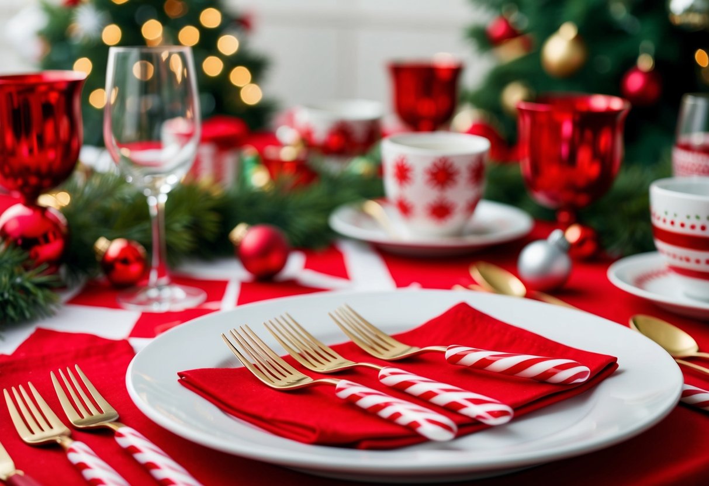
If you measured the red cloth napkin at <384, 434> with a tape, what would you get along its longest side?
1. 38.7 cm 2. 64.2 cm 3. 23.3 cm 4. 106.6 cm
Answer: 3
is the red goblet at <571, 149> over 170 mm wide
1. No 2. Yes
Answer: 1
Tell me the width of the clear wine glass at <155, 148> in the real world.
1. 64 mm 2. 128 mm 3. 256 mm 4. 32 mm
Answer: 1
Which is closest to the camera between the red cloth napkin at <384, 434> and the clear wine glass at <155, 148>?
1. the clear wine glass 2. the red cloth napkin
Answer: 2
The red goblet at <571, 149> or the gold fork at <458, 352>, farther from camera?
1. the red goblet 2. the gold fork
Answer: 1
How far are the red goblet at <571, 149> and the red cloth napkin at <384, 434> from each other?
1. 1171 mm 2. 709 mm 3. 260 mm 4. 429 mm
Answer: 4
